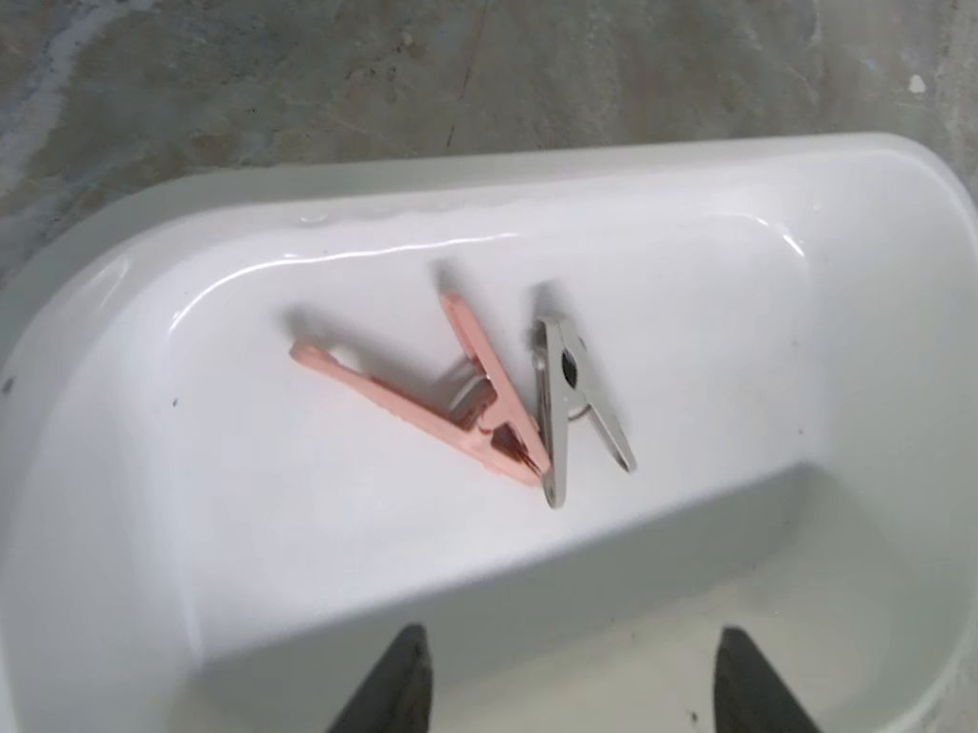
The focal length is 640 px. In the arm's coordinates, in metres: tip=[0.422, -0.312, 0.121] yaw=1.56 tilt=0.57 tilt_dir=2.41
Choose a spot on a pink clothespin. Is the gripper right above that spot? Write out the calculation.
Pink clothespin: at (467, 440)
Where the gripper would land: (438, 450)
Gap right in the image ≈ 0.006 m
Gap up in the image ≈ 0.004 m
Image right, in the arm's axes = (cos(yaw), sin(yaw)) = (cos(1.56), sin(1.56)) = (0.011, 1.000)
Image up, in the arm's axes = (-sin(yaw), cos(yaw)) = (-1.000, 0.011)
Move = gap right * image right + gap up * image up = 0.006 * (0.011, 1.000) + 0.004 * (-1.000, 0.011) = (-0.004, 0.006) m
Target = tip + move = (0.422, -0.312) + (-0.004, 0.006) = (0.418, -0.306) m
Length of the move = sqrt((-0.004)^2 + 0.006^2) = 0.007 m
Lined up (within 0.02 m)? 0.007 < 0.02, so yes
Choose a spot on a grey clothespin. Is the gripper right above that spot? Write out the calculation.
Grey clothespin: at (577, 397)
Where the gripper would land: (438, 450)
Gap right in the image ≈ 0.043 m
Gap up in the image ≈ 0.012 m
Image right, in the arm's axes = (cos(yaw), sin(yaw)) = (cos(1.56), sin(1.56)) = (0.011, 1.000)
Image up, in the arm's axes = (-sin(yaw), cos(yaw)) = (-1.000, 0.011)
Move = gap right * image right + gap up * image up = 0.043 * (0.011, 1.000) + 0.012 * (-1.000, 0.011) = (-0.012, 0.043) m
Target = tip + move = (0.422, -0.312) + (-0.012, 0.043) = (0.410, -0.269) m
Length of the move = sqrt((-0.012)^2 + 0.043^2) = 0.045 m
Lined up (within 0.02 m)? 0.045 >= 0.02, so no
